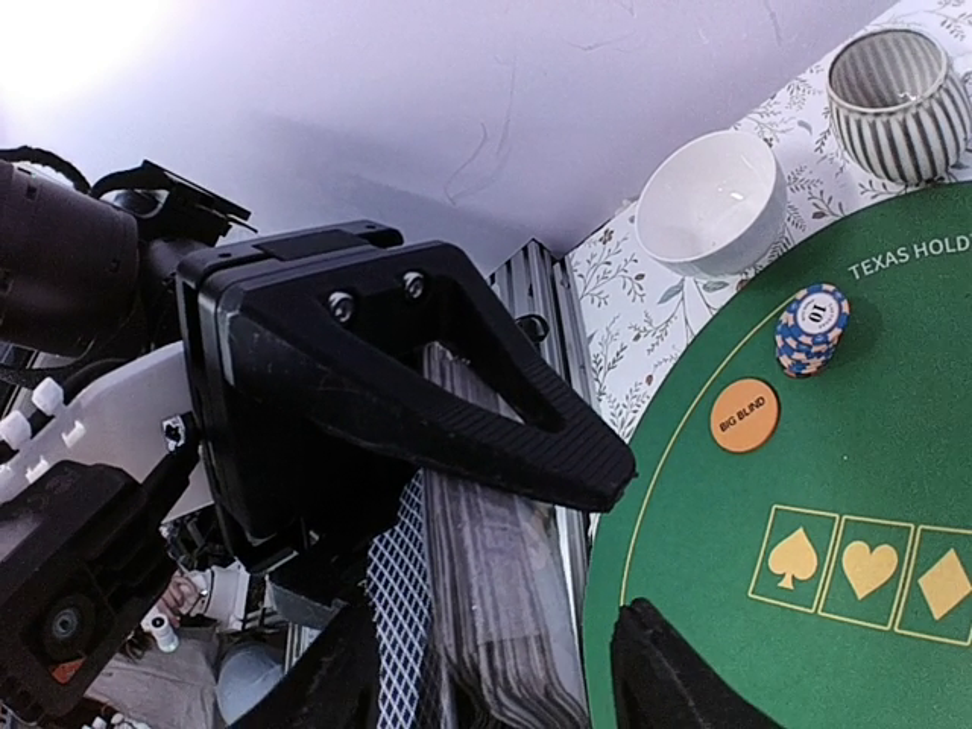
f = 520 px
| in-plane offset from the gripper's centerline to the white ceramic bowl seen at x=710, y=213 | 17 centimetres right, 4 centimetres up |
| the striped cup seen at x=889, y=132 sideways correction | 23 centimetres right |
| tool tip to the orange disc seen at x=744, y=418 along axis | 19 centimetres |
| Wrist camera up/down from the gripper's centerline toward the striped cup seen at x=889, y=132 | Up |
